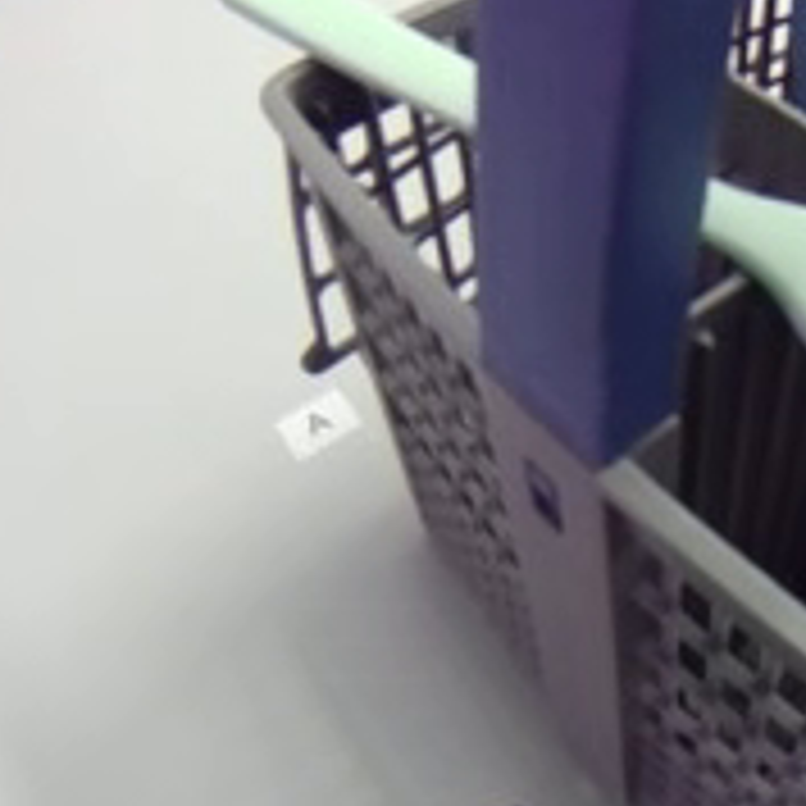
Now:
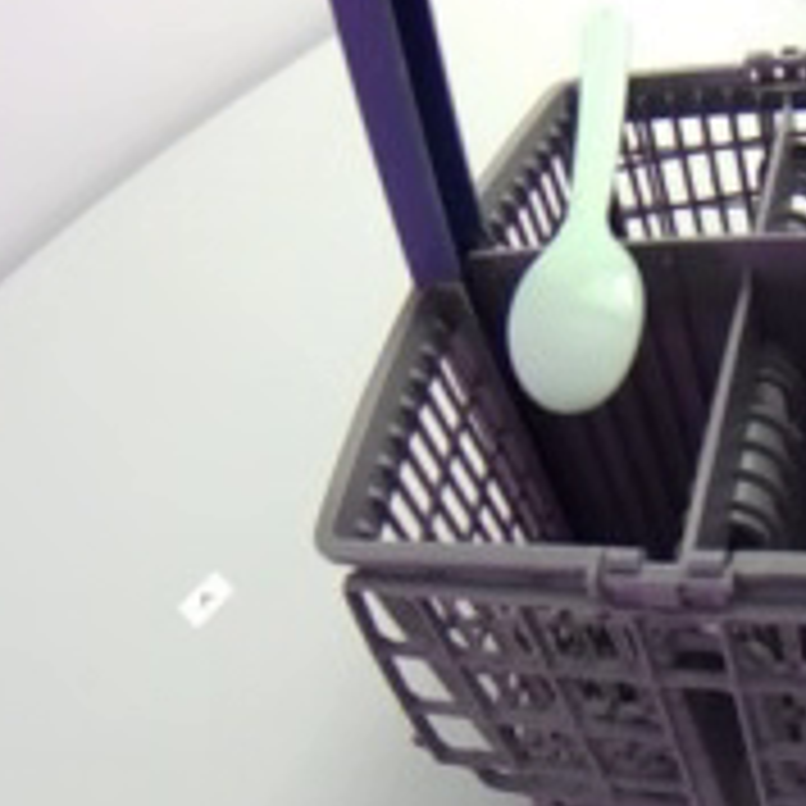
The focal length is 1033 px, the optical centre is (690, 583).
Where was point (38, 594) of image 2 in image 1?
[68, 346]
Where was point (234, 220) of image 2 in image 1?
out of view
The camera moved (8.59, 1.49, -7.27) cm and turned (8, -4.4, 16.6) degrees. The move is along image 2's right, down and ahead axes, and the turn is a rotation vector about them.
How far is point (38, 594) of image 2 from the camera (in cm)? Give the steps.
Match in image 1: (68, 346)
Lens distortion: too large to triangulate
Depth by eye ~ 33.9 cm
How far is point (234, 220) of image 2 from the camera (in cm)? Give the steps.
Match in image 1: out of view, so can't triangulate
Depth by eye ~ 47.0 cm
